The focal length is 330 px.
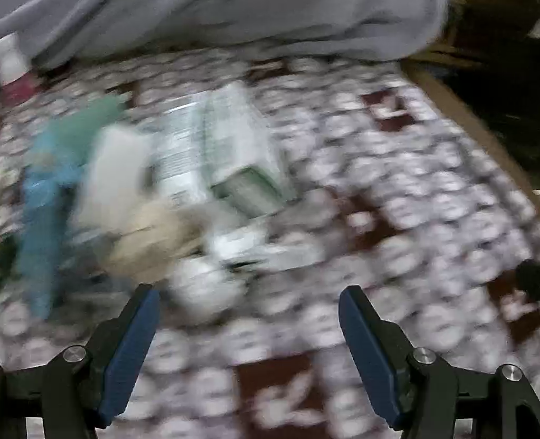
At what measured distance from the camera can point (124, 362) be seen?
76mm

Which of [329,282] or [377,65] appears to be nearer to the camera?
[329,282]

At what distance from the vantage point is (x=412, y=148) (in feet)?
0.92

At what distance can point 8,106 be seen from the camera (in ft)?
1.09

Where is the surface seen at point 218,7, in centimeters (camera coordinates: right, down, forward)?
(-5.5, -23.9, 30.7)

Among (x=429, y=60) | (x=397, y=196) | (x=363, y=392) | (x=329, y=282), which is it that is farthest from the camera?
(x=429, y=60)

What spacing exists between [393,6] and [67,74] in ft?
1.45

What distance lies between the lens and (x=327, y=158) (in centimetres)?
27.6

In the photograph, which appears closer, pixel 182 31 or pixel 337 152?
pixel 337 152

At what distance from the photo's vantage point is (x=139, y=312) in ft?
0.31

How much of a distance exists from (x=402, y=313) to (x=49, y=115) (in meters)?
0.43

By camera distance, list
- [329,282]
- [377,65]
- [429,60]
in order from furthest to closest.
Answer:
[429,60]
[377,65]
[329,282]

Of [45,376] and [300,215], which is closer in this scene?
[45,376]

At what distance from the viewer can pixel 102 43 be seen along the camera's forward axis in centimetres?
33.2

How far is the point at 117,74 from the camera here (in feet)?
1.19

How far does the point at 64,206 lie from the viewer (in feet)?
0.51

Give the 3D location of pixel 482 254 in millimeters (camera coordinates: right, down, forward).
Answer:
(161, 27, 208)

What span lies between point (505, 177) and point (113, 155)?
0.31 meters

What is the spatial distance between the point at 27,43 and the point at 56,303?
0.36 metres

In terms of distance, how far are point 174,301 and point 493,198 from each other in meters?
0.27

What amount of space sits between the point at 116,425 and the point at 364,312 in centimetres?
15.6

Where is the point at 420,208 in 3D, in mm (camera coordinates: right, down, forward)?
(114, -8, 228)

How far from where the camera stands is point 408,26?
0.31 m
